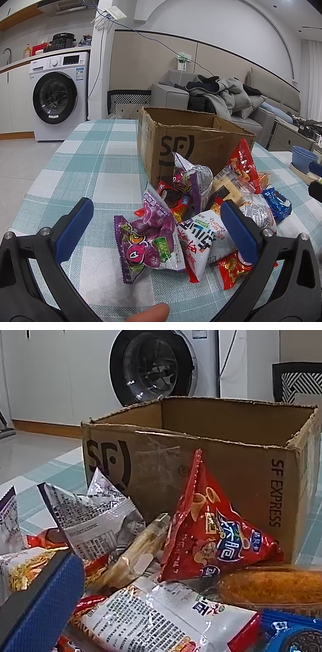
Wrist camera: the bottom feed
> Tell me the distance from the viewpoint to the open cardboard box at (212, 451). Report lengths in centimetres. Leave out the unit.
28.4
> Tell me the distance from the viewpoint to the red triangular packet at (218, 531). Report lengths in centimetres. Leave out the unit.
25.0
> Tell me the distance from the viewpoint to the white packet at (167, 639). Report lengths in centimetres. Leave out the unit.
21.5
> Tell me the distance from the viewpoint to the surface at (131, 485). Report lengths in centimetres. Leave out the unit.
35.3
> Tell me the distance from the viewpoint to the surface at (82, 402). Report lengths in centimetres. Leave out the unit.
244.1
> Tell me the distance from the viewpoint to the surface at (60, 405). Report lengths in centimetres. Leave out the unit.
259.7
